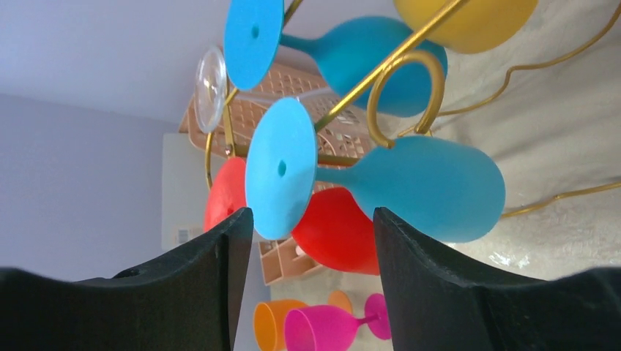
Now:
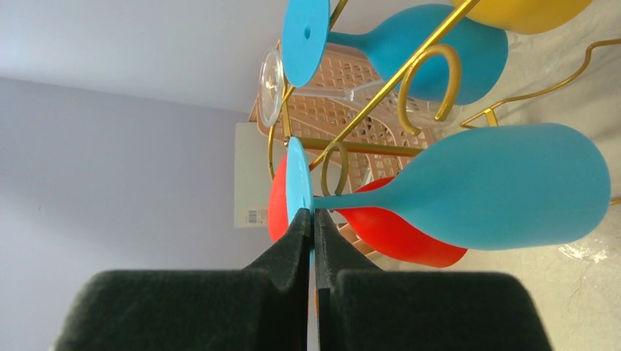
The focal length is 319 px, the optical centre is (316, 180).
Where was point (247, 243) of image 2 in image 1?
hidden
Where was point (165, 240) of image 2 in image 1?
[74, 268]
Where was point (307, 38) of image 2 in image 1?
[255, 37]
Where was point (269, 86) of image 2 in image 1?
[208, 86]
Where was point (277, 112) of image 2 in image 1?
[219, 117]
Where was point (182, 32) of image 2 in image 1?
[101, 29]
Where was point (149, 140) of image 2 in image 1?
[55, 151]
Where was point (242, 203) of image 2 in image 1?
[171, 221]
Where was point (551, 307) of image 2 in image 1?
hidden
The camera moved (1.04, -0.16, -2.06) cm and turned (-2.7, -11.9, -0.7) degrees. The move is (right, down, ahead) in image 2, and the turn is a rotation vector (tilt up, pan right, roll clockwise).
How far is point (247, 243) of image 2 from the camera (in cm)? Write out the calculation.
Match in image 1: hidden, so can't triangulate
Estimated depth ~ 84.7 cm
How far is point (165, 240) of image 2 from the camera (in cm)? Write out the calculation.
Match in image 1: (74, 268)
Lens distortion: small
Without the rotation = (74, 268) rotated by (2.7, 11.9, 0.7) degrees = (166, 240)
Parallax in x = 166 - 165 = 1 px, too small to triangulate
Estimated depth ~ 76.8 cm
